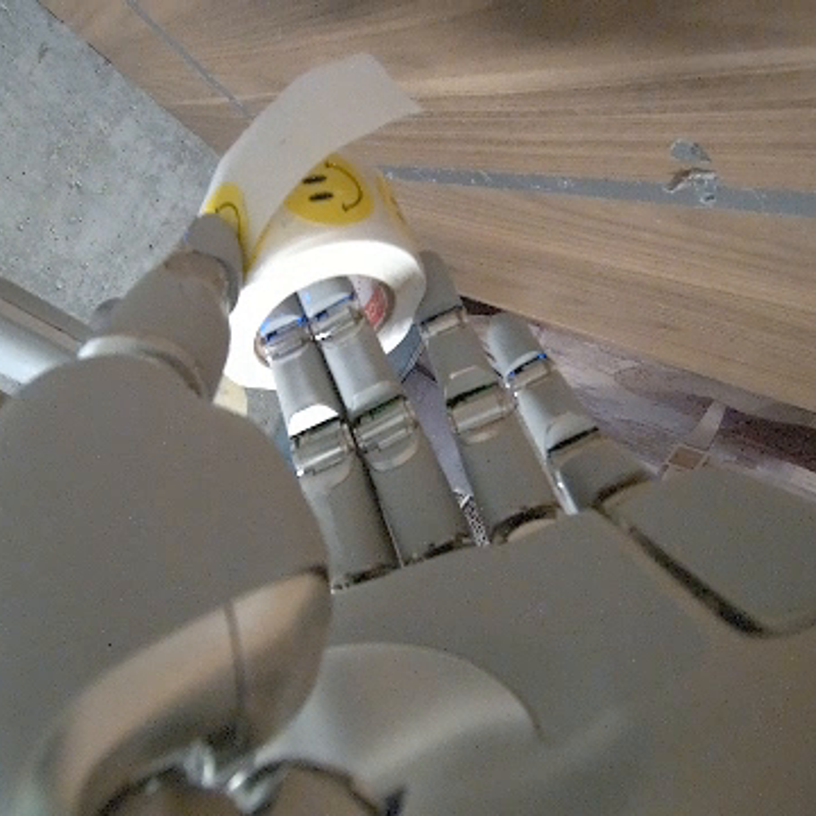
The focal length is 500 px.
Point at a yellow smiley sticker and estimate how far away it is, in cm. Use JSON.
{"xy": [327, 200], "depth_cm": 13.7}
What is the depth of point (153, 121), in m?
0.658
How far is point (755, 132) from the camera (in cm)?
20.5
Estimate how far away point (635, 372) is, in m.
0.517
